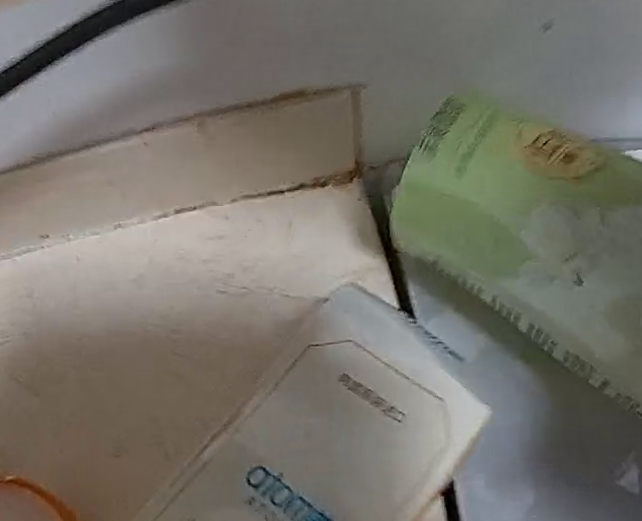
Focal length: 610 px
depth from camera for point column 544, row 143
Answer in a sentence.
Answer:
That's 0.154 m.
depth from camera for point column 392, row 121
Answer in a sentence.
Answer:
That's 0.207 m.
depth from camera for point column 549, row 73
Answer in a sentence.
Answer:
That's 0.196 m.
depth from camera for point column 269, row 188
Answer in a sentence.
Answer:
That's 0.219 m.
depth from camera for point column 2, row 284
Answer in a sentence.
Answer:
That's 0.212 m.
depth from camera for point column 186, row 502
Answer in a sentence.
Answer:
That's 0.123 m.
